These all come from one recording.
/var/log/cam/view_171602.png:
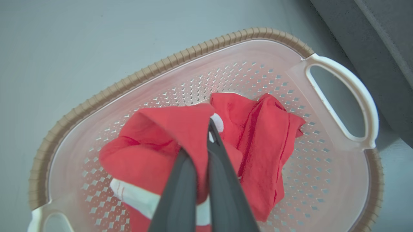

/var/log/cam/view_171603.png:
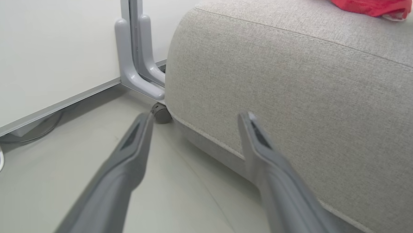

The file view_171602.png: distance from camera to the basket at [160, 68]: 0.145 metres.
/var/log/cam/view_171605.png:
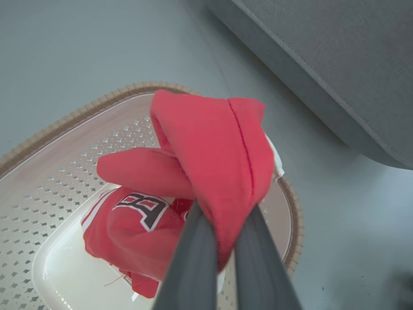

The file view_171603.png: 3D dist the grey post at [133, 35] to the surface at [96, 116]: 0.250 metres.
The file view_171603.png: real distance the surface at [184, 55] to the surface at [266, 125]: 0.182 metres.
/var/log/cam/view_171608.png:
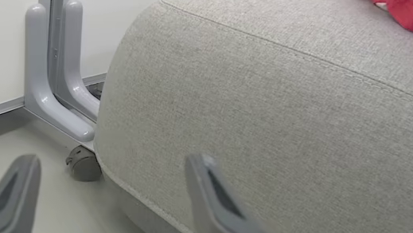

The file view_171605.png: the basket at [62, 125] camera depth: 0.201 metres.
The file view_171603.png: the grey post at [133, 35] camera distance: 0.627 metres.
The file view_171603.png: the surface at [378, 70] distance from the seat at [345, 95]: 0.042 metres.
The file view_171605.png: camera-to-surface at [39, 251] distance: 0.279 metres.
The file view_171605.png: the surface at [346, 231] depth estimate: 0.351 metres.
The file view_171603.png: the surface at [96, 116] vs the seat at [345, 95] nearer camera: The seat at [345, 95].
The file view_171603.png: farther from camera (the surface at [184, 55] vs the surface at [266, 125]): The surface at [184, 55].
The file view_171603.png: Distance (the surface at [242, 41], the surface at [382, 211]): 0.281 metres.
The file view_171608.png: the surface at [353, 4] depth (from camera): 0.406 metres.
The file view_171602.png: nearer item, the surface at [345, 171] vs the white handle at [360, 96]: The white handle at [360, 96].
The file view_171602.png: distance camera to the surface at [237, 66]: 0.206 metres.
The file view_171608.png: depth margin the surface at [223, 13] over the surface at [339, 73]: 0.058 metres.
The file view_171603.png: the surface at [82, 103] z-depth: 0.652 metres.
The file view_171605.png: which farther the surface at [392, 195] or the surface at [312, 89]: The surface at [392, 195].
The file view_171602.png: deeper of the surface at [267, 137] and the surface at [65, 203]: The surface at [267, 137].
